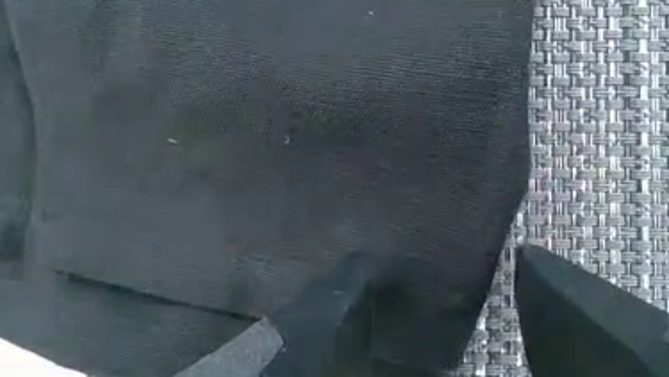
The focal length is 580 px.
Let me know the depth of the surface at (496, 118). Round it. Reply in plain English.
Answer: 12 cm.
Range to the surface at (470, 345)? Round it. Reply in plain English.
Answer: Around 13 cm.
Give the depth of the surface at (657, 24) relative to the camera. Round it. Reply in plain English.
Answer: Roughly 13 cm from the viewpoint.
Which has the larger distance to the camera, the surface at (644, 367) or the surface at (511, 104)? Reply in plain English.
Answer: I think the surface at (511, 104).
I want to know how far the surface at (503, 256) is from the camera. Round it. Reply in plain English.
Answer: Looks like 13 cm.
